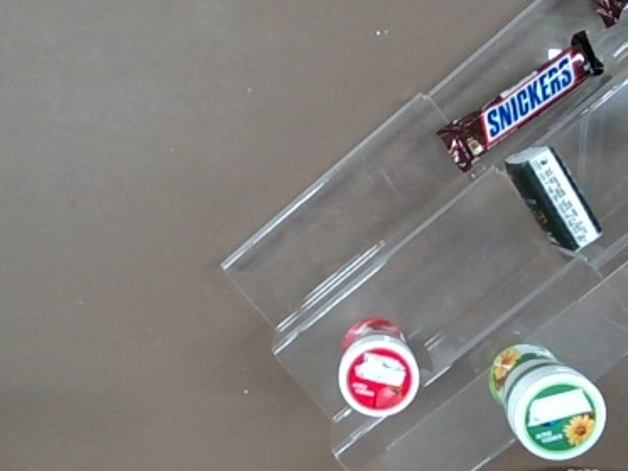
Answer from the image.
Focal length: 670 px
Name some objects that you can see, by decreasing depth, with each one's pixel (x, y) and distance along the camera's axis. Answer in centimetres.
- chocolate candy bar: [468, 137]; 51.4 cm
- chocolate candy bar: [539, 174]; 42.6 cm
- white red-labeled container: [378, 375]; 40.2 cm
- white red-labeled container: [551, 407]; 37.4 cm

